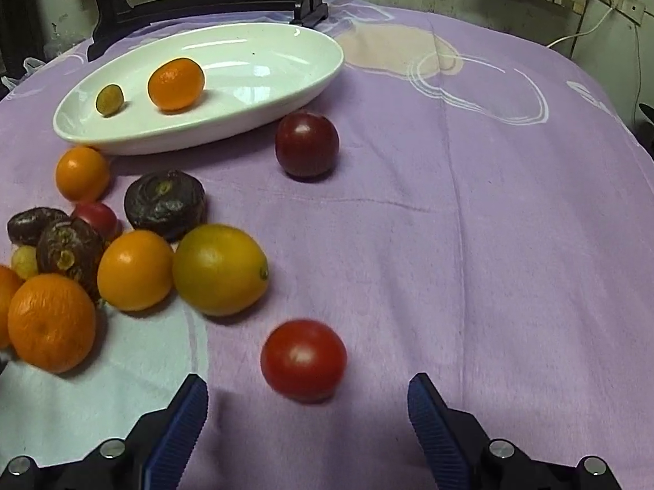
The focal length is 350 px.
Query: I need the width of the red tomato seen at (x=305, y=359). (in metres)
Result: 0.029
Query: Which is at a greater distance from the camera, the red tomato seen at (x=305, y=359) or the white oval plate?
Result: white oval plate
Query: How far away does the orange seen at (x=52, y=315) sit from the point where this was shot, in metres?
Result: 0.116
